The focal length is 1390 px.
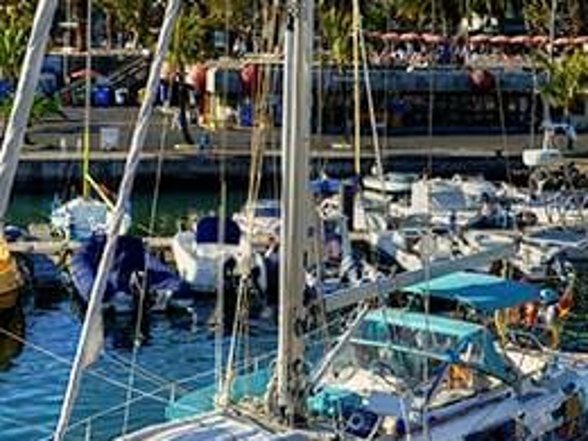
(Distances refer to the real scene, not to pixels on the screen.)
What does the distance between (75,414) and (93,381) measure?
298cm

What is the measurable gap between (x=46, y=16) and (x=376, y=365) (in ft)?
28.3

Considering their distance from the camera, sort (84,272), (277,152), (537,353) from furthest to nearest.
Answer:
(277,152)
(84,272)
(537,353)

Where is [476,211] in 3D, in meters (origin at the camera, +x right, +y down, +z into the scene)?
(6.51, -0.32, 49.48)

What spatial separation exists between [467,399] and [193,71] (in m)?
60.6

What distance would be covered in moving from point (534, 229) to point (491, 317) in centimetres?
2057

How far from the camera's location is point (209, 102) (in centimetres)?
7992

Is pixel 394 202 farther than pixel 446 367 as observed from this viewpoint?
Yes

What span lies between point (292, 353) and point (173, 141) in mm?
55277

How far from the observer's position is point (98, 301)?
16.5 m

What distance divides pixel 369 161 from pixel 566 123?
1410 cm

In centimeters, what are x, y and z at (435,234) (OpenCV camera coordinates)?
(480, 46, 4700)

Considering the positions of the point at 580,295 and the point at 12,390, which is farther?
the point at 580,295

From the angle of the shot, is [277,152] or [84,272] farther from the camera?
[277,152]

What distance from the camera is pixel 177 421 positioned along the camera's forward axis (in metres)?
18.3

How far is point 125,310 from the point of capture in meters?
39.1

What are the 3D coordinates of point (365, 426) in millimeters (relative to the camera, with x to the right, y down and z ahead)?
(982, 2827, 19111)

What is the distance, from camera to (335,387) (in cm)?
2002

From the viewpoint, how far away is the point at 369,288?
22119 mm

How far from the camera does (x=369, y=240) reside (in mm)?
47003

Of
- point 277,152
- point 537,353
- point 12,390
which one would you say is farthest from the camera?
point 277,152

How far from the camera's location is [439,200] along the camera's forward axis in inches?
1964

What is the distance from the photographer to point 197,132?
76.6 metres
